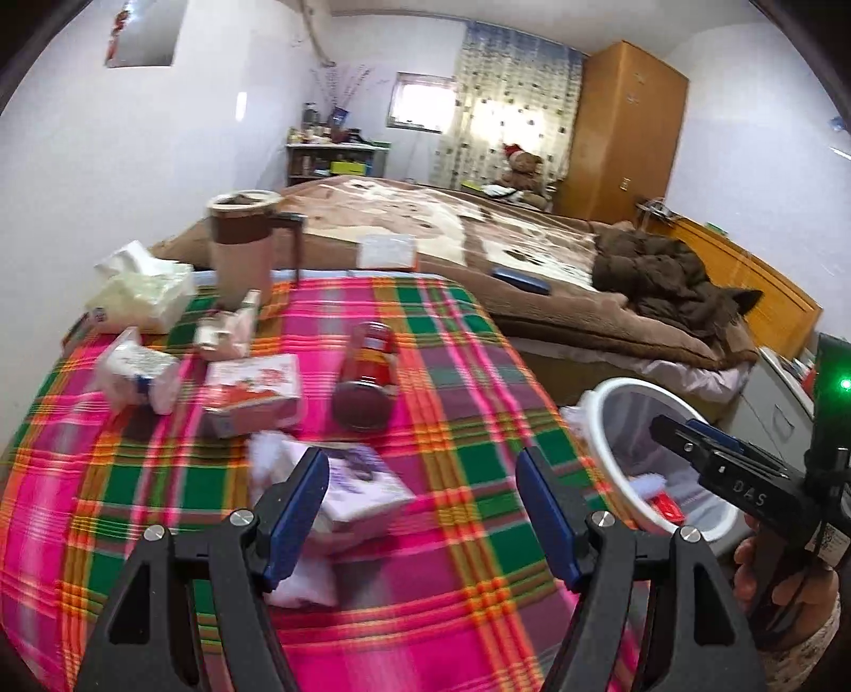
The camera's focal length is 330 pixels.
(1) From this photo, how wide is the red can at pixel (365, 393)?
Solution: ~4.2 cm
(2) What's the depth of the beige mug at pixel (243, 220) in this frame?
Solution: ~27.7 cm
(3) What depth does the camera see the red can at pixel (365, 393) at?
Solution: ~22.4 cm
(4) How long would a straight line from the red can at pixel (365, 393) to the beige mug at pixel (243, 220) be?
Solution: ~22.9 cm
